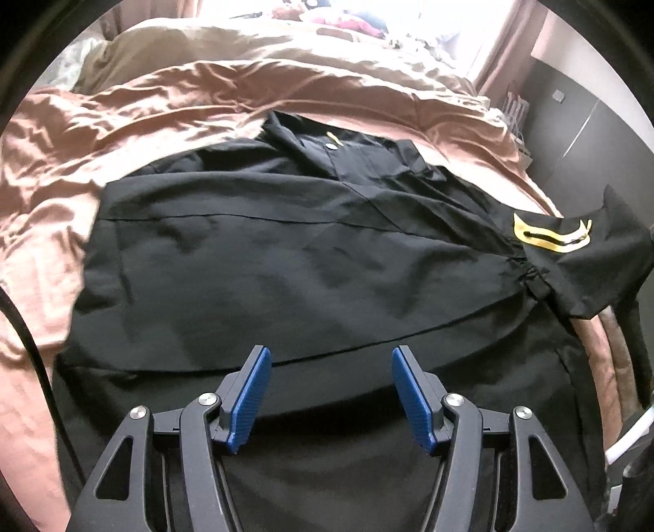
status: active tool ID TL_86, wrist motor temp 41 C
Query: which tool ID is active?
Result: The active tool ID is TL_86.
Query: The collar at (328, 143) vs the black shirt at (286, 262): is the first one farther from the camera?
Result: Yes
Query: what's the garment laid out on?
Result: rumpled pink bedding
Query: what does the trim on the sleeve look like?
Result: yellow band with a dark stripe
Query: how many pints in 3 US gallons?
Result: 24 pints
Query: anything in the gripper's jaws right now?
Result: no, they're open and empty
